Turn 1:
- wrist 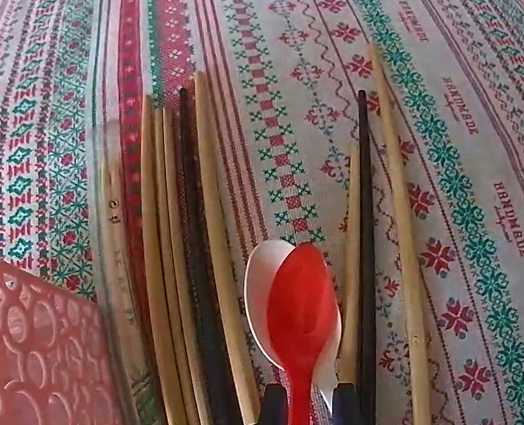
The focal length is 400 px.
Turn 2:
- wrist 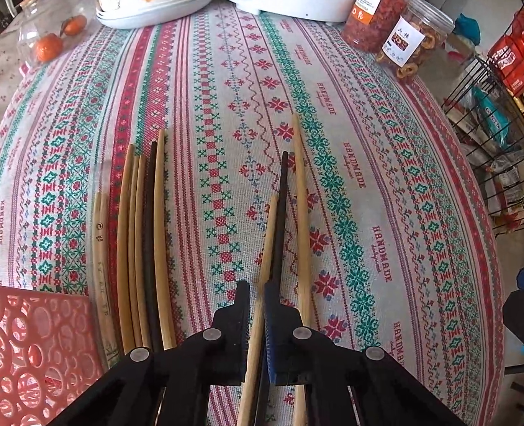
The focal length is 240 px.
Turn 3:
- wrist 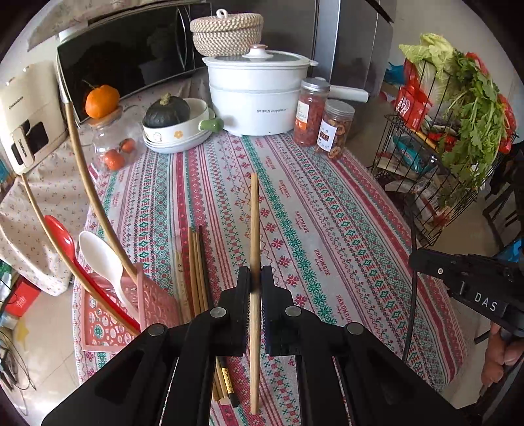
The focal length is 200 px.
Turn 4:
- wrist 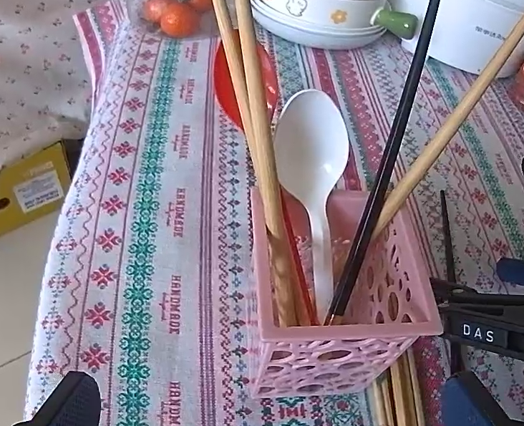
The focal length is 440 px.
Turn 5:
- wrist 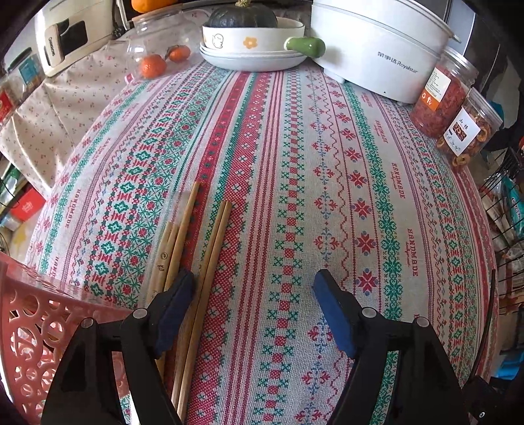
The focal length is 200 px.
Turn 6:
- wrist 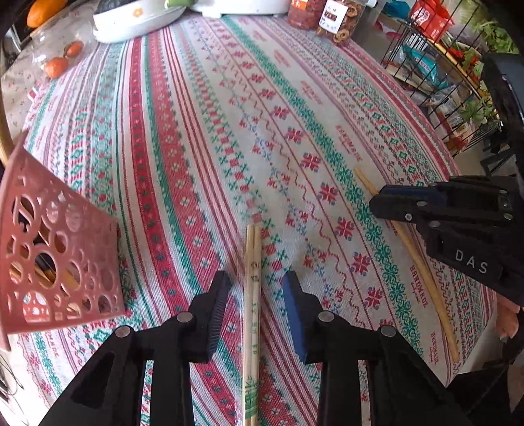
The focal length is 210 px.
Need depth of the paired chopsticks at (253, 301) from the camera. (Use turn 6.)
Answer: ~0.120 m.
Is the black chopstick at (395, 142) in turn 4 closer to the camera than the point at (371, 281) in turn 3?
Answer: Yep.
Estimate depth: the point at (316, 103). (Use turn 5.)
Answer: ~0.200 m.
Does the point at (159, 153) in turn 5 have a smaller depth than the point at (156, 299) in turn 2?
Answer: Nope.
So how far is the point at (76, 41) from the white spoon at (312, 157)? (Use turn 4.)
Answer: ~0.524 m.
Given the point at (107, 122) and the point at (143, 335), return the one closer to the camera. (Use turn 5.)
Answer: The point at (143, 335).
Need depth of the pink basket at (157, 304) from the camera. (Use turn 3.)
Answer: ~0.168 m.
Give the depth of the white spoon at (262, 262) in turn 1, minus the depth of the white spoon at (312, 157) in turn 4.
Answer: -0.048 m.
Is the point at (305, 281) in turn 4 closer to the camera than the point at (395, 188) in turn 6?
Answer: Nope.
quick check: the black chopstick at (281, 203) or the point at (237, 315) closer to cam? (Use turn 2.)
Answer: The point at (237, 315).
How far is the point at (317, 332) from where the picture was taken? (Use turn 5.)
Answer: ~0.105 m.
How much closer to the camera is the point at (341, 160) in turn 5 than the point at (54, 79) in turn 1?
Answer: 0.050 m.
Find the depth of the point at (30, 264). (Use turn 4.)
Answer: ~0.621 m.
